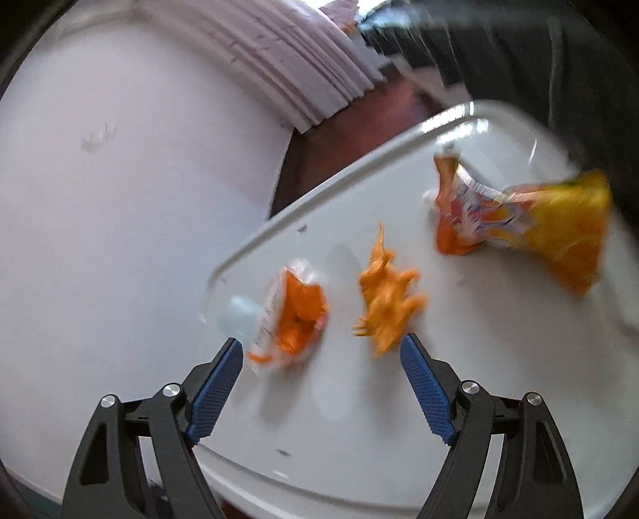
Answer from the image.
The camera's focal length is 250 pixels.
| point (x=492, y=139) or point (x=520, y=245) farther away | Point (x=492, y=139) |
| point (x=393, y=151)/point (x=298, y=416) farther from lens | Point (x=393, y=151) |
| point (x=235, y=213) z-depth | 103.0 cm |
